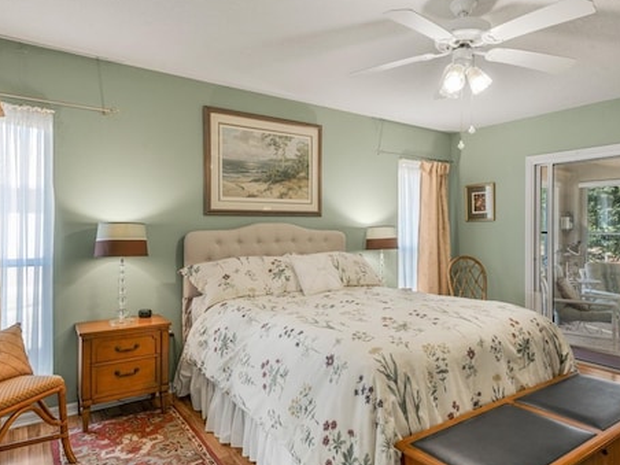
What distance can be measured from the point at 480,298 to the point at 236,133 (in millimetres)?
3438

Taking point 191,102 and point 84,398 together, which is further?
point 191,102

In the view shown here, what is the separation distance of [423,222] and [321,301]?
2.39 meters

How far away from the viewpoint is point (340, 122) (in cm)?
444

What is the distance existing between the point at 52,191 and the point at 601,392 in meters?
3.55

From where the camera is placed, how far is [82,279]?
10.2 ft

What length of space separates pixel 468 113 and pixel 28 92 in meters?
3.95

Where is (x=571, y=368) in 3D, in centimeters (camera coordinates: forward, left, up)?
(254, -160, -83)

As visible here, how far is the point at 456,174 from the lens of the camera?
17.7ft

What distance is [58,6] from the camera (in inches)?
94.7

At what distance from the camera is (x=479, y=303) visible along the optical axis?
286 centimetres

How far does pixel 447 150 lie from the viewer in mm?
5407

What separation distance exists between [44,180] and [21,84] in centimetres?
64

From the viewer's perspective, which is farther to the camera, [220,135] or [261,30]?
[220,135]

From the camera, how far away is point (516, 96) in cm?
389

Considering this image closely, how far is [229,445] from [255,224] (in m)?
1.85

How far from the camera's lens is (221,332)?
2753 millimetres

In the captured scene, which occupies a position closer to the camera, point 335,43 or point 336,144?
point 335,43

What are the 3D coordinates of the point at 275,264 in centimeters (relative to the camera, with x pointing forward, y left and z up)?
(349, 28, -26)

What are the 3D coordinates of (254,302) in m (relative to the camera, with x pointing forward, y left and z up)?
(2.97, 0.38, -0.48)

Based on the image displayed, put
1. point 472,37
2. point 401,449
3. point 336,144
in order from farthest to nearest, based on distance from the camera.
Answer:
1. point 336,144
2. point 472,37
3. point 401,449

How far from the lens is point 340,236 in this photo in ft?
14.0

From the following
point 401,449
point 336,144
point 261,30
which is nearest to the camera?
point 401,449
